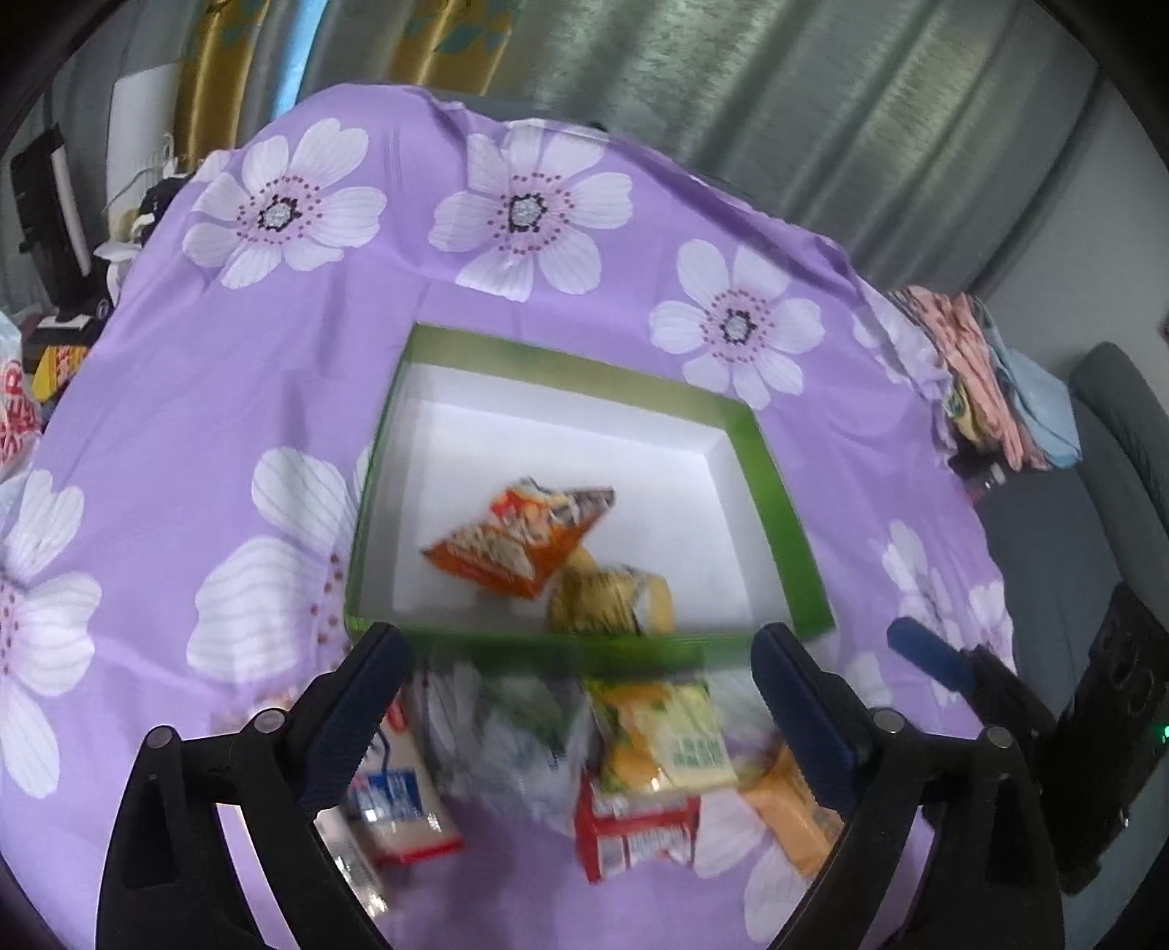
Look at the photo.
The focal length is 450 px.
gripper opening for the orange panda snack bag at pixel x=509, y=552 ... 51 mm
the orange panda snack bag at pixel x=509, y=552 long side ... 84 mm
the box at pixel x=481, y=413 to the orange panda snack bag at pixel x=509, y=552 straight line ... 145 mm
